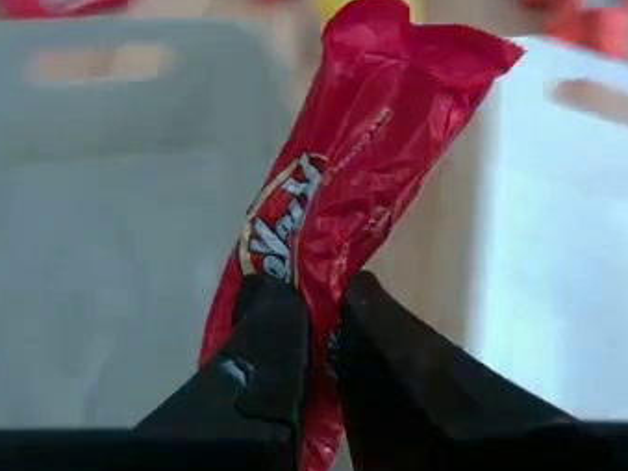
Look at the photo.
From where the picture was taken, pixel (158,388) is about 23.6 centimetres away.
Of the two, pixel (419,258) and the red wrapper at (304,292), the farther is pixel (419,258).
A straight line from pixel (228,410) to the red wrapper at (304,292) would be 3.9 centimetres long.
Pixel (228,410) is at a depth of 6.2 centimetres.
